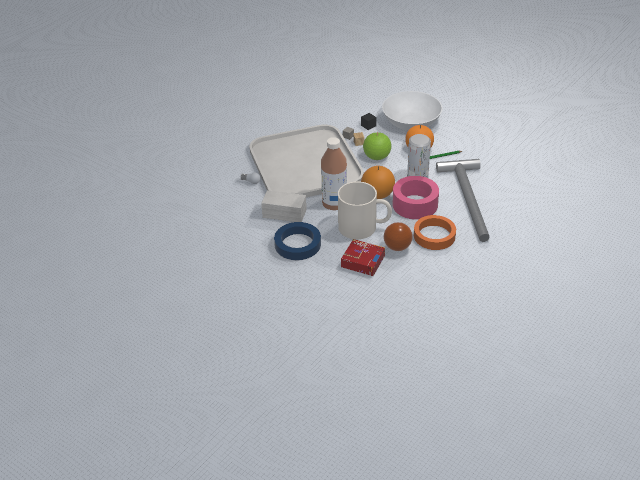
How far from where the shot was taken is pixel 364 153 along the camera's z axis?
2335 millimetres

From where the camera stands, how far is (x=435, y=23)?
2.87m

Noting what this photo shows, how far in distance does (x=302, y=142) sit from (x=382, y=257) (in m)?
0.51

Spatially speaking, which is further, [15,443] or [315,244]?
[315,244]

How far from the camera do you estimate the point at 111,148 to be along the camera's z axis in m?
2.38

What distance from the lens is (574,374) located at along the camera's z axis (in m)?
1.75

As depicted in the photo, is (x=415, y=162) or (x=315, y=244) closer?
(x=315, y=244)

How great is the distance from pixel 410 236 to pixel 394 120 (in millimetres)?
468

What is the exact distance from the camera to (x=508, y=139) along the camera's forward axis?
236.6 cm

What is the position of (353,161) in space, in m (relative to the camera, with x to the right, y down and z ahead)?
(0.088, -0.205, 2.302)

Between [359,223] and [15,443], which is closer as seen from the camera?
[15,443]

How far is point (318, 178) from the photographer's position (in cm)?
225.3

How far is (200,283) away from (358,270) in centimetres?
35.7

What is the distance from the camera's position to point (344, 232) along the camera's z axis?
2077 millimetres

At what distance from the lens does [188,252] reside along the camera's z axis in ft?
6.75

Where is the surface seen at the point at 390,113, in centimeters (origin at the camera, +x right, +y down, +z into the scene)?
(19.6, -35.1, 244.0)

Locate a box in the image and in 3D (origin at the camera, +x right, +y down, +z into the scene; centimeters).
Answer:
(363, 257), at (9.8, 4.0, 198.7)

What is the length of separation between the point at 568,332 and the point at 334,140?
2.243ft
